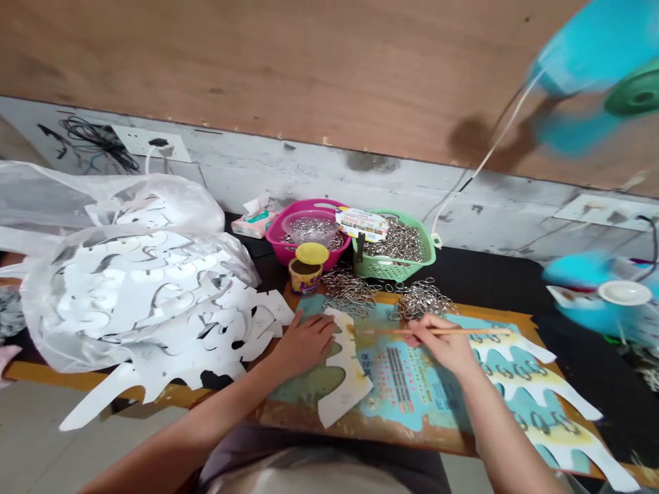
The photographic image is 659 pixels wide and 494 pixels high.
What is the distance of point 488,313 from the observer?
1.639 ft

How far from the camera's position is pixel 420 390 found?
1.159ft

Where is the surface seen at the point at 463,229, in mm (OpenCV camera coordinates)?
(411, -70, 645)

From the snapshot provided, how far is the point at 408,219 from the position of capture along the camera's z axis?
635 mm

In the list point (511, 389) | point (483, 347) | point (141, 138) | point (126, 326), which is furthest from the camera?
point (141, 138)

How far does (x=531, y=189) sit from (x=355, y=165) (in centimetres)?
43.7

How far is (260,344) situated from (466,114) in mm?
681

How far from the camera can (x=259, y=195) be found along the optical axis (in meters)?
0.66

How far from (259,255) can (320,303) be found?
246mm

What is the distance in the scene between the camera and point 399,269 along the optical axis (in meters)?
0.49

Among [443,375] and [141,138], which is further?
[141,138]

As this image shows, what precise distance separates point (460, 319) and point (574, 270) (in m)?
0.48

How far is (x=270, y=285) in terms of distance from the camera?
1.983ft

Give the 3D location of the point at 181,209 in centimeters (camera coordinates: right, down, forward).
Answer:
(-32.7, -11.0, 49.0)

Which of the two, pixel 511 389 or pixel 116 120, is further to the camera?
pixel 116 120

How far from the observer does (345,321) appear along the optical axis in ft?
1.46

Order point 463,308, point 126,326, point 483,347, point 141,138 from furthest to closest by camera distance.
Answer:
point 141,138 → point 463,308 → point 483,347 → point 126,326

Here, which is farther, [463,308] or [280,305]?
[463,308]

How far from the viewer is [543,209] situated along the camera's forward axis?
547 millimetres

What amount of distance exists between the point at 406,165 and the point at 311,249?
356 mm

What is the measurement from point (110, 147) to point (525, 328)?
1187 mm

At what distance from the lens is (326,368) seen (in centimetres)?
36.8

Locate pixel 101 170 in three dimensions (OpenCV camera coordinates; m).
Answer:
(-0.695, -0.309, 0.688)
